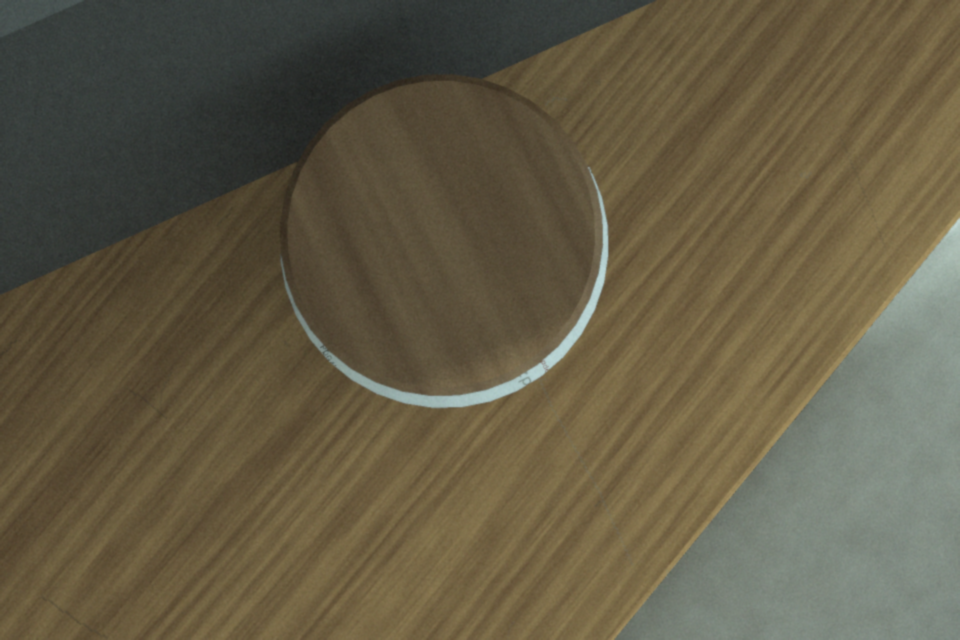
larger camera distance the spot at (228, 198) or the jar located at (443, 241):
The spot at (228, 198).
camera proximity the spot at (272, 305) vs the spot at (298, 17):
The spot at (298, 17).
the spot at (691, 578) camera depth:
929 mm.
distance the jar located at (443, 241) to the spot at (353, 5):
55 mm.
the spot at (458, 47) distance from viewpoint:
316 mm.
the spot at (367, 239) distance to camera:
251 mm.
